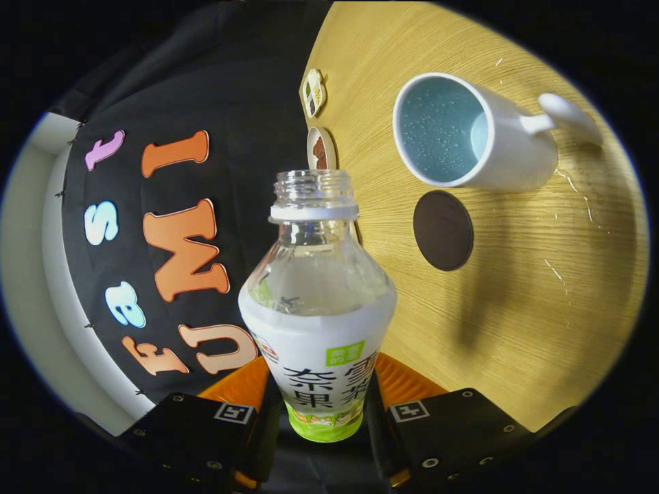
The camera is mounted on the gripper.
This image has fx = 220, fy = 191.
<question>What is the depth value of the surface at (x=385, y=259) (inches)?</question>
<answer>15.3 inches.</answer>
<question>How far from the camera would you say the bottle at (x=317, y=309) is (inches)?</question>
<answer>2.8 inches.</answer>
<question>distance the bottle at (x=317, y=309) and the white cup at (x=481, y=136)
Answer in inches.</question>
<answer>8.0 inches.</answer>
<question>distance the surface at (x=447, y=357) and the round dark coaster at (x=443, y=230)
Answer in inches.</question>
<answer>8.3 inches.</answer>
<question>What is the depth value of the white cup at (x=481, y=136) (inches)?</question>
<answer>5.4 inches.</answer>
